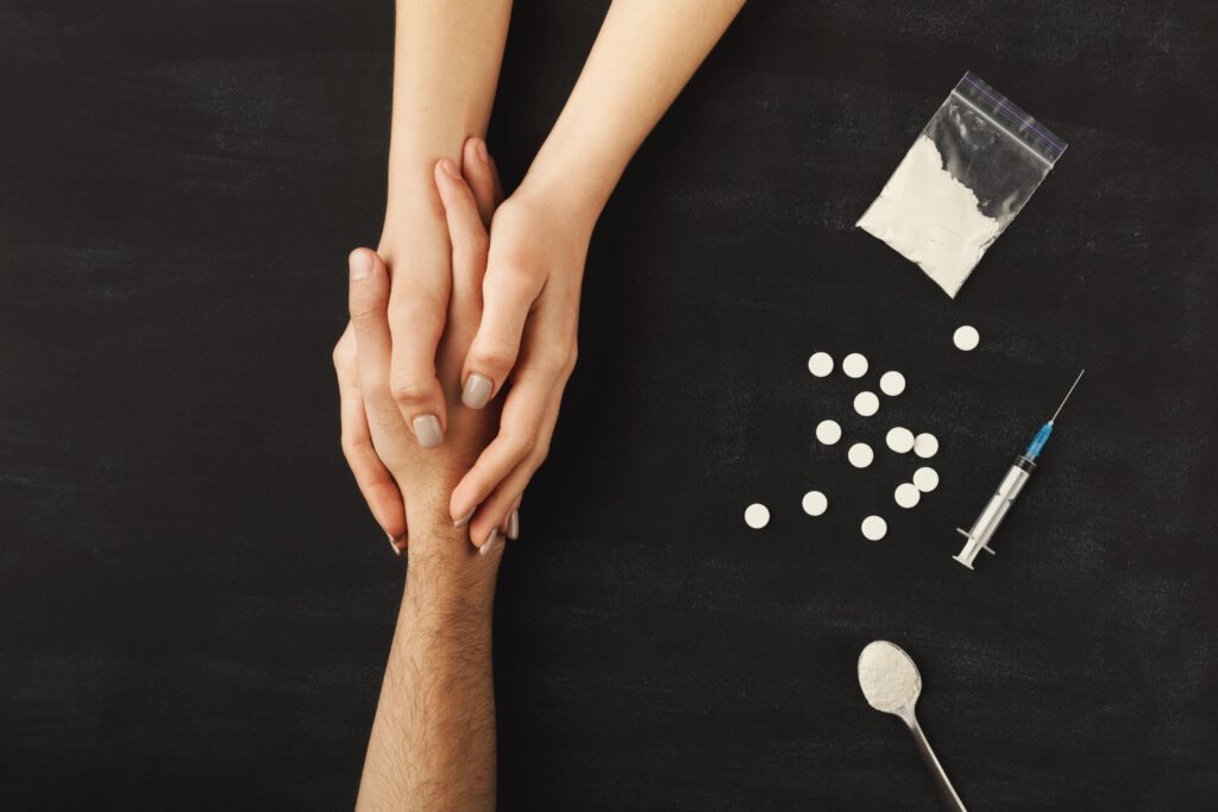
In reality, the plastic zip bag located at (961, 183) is 2.4 inches wide.
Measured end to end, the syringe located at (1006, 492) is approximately 4.4 inches.
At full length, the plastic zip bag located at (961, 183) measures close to 3.7 inches.
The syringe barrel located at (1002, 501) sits 21.4 inches from the camera.
